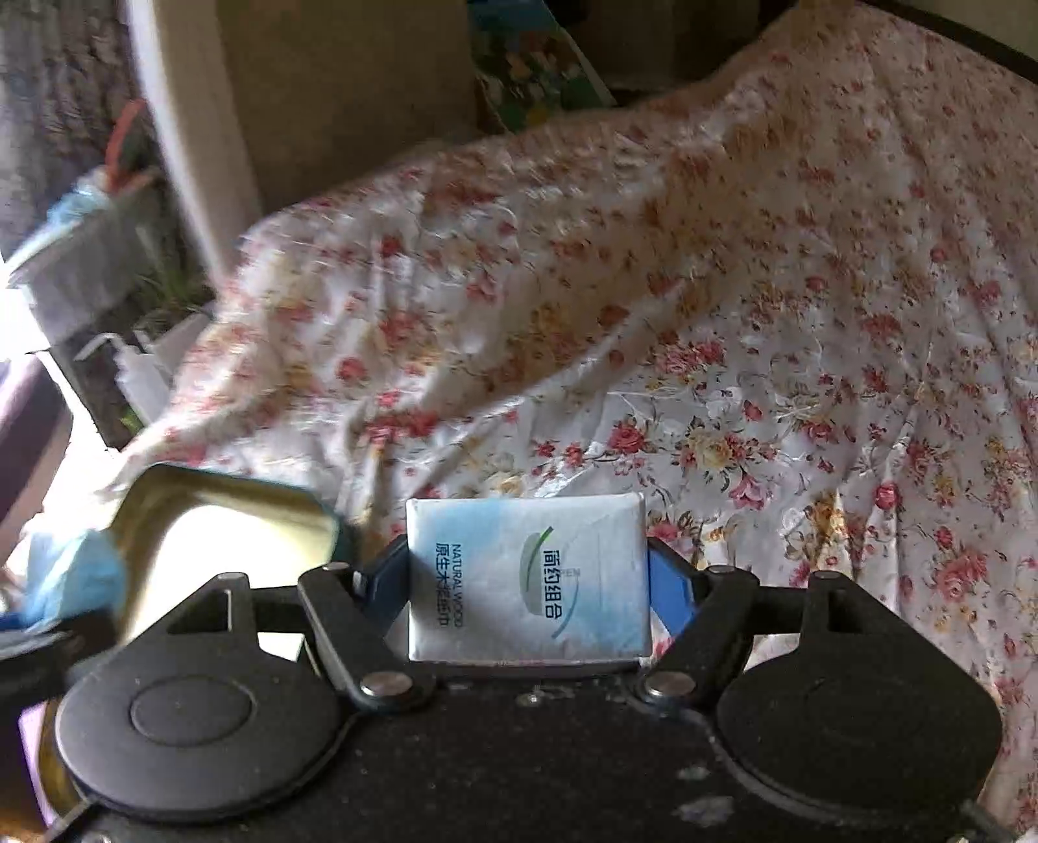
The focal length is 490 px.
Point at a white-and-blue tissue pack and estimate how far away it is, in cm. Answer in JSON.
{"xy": [513, 581], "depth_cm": 11.9}
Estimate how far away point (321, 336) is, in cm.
33.6
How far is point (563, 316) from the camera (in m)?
0.348
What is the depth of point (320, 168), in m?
0.453
